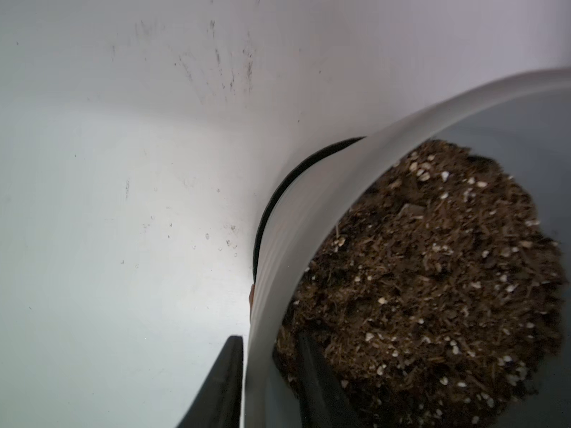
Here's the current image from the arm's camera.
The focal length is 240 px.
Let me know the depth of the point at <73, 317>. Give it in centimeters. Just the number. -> 23.7
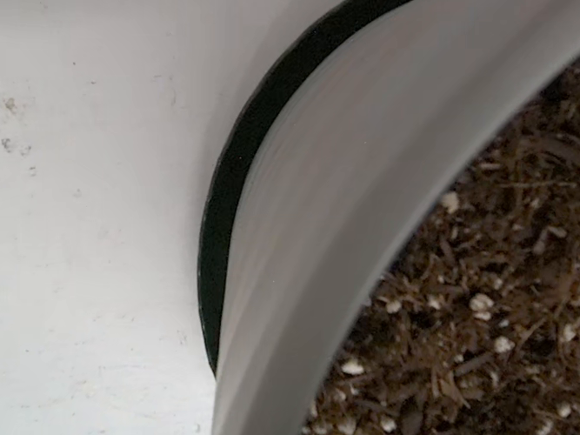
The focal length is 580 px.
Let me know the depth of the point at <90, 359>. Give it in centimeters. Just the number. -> 24.5
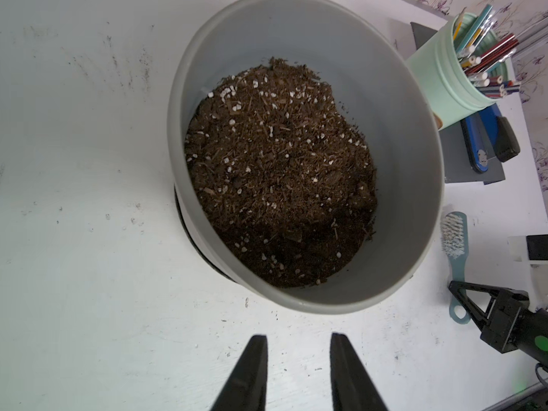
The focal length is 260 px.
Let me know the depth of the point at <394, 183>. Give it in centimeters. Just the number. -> 23.2
